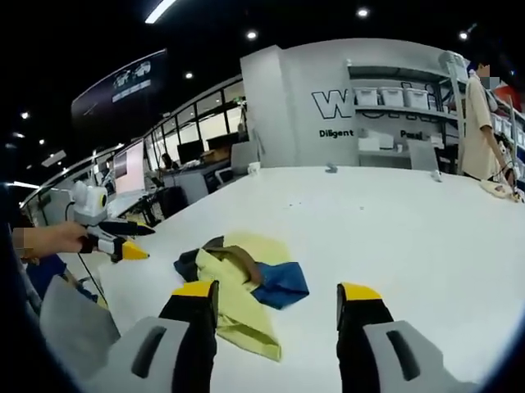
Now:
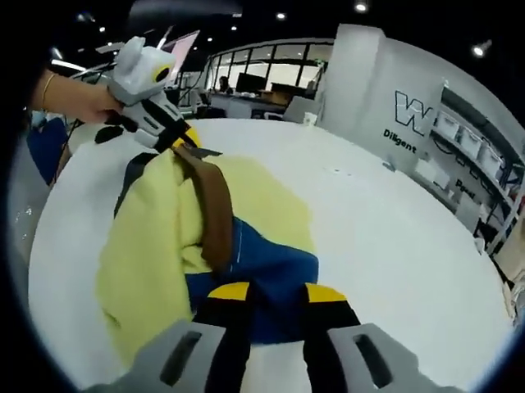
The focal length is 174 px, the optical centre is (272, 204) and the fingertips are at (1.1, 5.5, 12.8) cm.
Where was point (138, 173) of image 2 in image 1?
[193, 267]
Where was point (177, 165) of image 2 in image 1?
[213, 254]
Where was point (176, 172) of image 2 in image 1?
[215, 257]
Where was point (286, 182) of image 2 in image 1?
[263, 232]
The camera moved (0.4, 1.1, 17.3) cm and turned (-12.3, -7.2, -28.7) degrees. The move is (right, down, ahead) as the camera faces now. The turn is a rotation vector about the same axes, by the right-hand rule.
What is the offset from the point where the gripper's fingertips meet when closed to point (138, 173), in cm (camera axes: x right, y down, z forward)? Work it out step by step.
In image 1: (193, 267)
Lens distortion: too large to triangulate
Depth ≈ 14.1 cm
Right of the camera ≈ -14.1 cm
Down from the camera ≈ -3.3 cm
From the fingertips = (right, down, depth) − fingertips = (-14.1, -3.3, 14.1) − (1.1, 5.5, 12.8) = (-15.2, -8.8, 1.3) cm
Would the fingertips close on that exact spot? no
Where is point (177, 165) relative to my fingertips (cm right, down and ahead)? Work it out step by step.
In image 1: (213, 254)
Lens distortion: significant, but it mostly cancels in the depth
With the camera's turn undone = (213, 254) rotated by (12.3, 7.2, 28.7) degrees = (230, 189)
Parallax in x = 230 − 177 = 53 px
Pixels from centre = 230 − 272 = -42 px
Depth = (focal length × move right − pixels from centre × move ahead) / parallax = (174 × 0.4 − (-42) × 17.3) / 53 = (69.6 − (-726.6)) / 53 = 796.2 / 53 = 15.0 cm
Right of the camera ≈ -9.3 cm
Down from the camera ≈ -3.9 cm
From the fingertips = (right, down, depth) − fingertips = (-9.3, -3.9, 15.0) − (1.1, 5.5, 12.8) = (-10.4, -9.4, 2.2) cm
Would the fingertips close on that exact spot? no
